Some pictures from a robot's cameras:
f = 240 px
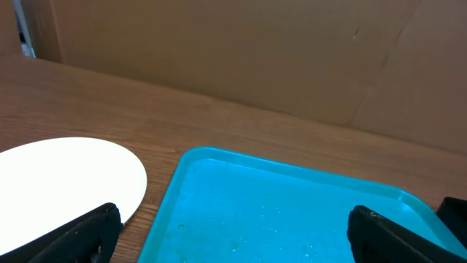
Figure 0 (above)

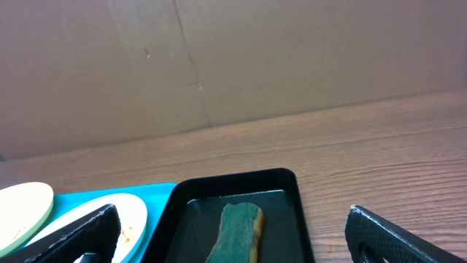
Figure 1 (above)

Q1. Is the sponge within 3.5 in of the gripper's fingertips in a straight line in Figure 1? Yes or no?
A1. No.

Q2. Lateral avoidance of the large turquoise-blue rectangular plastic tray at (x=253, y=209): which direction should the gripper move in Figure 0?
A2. Left.

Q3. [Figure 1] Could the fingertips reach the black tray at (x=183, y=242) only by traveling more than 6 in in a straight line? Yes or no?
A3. Yes.

